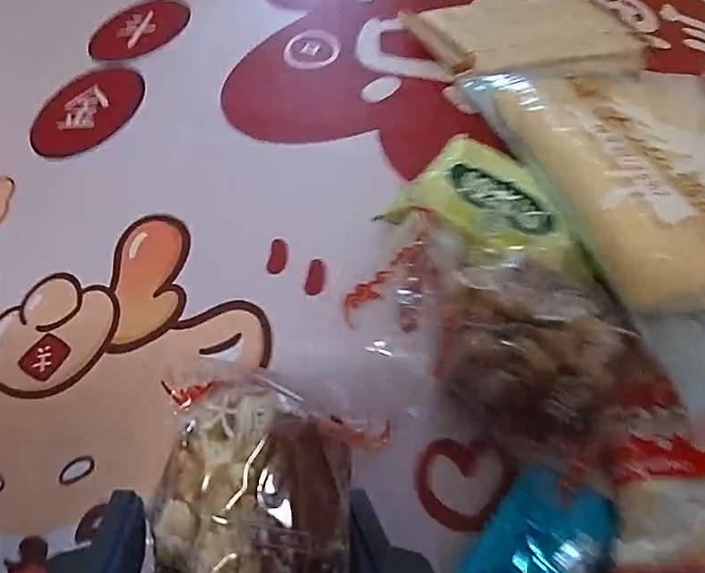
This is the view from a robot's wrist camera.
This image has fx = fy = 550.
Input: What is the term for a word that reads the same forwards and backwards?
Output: Such a word is called a palindrome.
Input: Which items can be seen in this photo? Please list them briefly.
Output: Several wrapped snacks, a printed tabletop covering and dark gripper fingers.
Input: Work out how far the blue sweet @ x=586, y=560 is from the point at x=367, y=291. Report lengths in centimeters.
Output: 10.1 centimetres
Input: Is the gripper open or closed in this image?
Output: The gripper is partly open, with its two fingers on either side of a clear snack packet.
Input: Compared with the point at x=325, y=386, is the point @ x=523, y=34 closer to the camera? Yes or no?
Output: no
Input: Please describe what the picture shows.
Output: A gripper is positioned around a clear packet of food on a surface printed with cartoon designs, with other packaged snacks lying to the right.
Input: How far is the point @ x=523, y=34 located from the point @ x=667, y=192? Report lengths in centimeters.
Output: 12.4 centimetres
